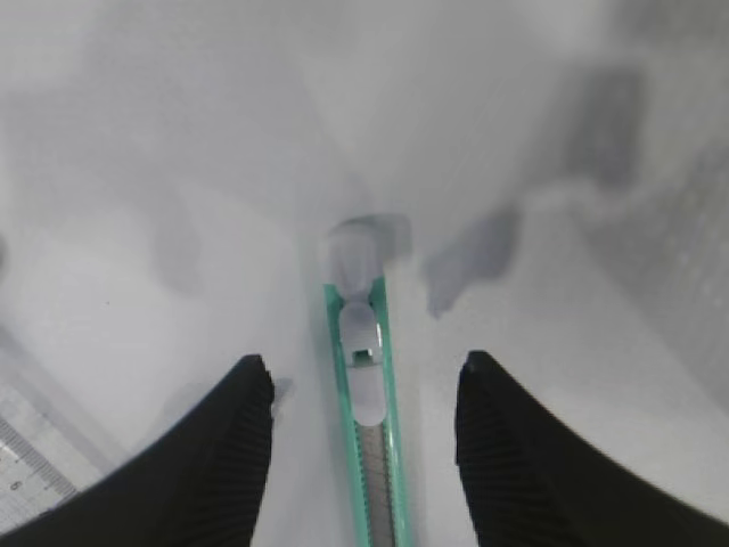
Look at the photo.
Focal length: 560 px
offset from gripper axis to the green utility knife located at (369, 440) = right 2 mm, down 34 mm
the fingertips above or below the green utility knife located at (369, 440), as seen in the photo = above
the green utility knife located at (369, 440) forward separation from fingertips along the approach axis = 15 mm
